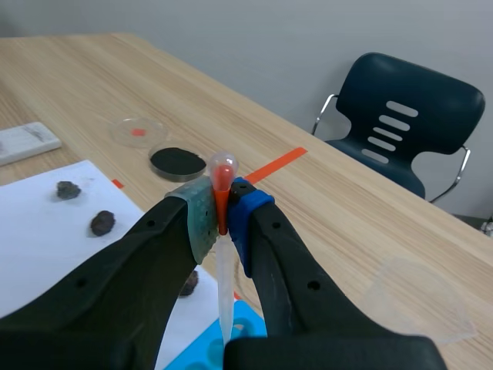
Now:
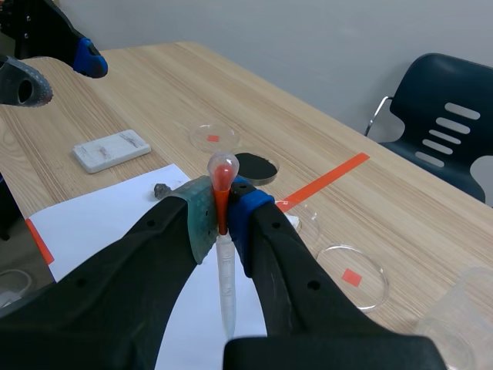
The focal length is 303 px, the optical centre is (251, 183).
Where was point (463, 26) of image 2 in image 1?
[399, 27]
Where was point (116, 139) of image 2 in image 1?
[19, 133]
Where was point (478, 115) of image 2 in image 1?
[416, 112]
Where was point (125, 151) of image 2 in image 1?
[27, 146]
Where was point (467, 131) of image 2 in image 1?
[408, 128]
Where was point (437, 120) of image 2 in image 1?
[380, 118]
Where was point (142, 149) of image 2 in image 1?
[49, 144]
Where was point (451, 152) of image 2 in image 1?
[394, 148]
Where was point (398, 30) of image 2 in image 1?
[341, 29]
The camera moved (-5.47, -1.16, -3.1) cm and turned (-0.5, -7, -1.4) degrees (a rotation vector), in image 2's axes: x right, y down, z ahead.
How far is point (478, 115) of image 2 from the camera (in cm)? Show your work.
Same point in image 1: (416, 112)
Lens distortion: small
Without the rotation = (416, 112) rotated by (0.5, 7, 1.4) degrees = (470, 108)
Parallax in x = 470 - 478 = -8 px, too small to triangulate
Depth by eye ~ 99.4 cm
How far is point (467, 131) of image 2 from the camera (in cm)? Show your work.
Same point in image 1: (408, 128)
Lens distortion: small
Without the rotation = (408, 128) rotated by (0.5, 7, 1.4) degrees = (460, 126)
Parallax in x = 460 - 467 = -7 px, too small to triangulate
Depth by eye ~ 103.4 cm
